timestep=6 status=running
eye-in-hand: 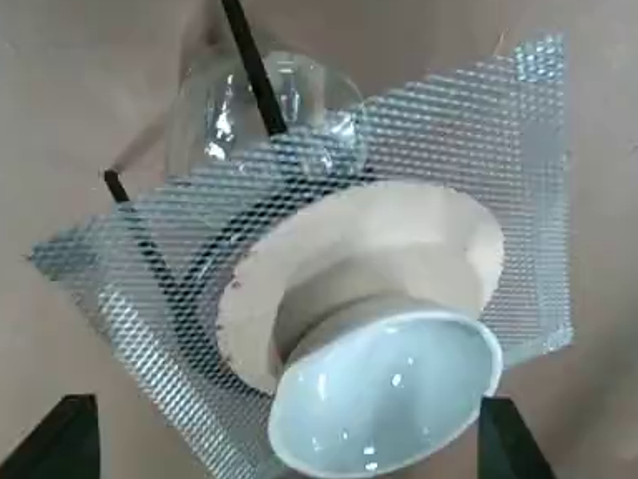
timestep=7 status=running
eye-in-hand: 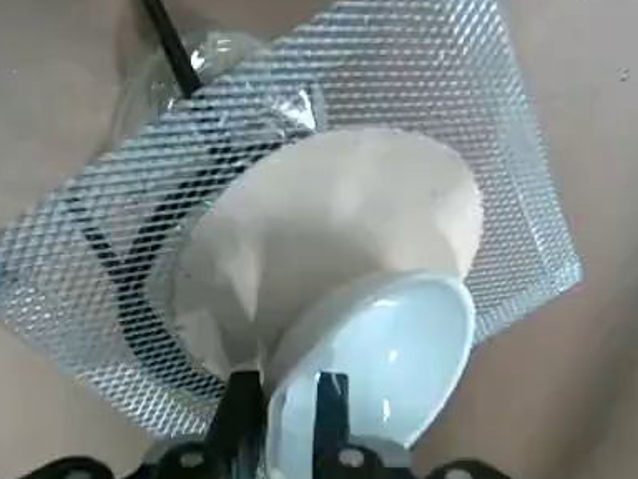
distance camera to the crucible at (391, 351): 16.4cm
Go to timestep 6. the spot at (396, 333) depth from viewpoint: 16.2cm
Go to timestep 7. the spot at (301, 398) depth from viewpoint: 15.1cm
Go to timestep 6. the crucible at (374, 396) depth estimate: 17.5cm
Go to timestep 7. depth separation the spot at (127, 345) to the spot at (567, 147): 21.0cm
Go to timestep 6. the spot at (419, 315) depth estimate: 15.8cm
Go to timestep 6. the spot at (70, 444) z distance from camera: 12.9cm
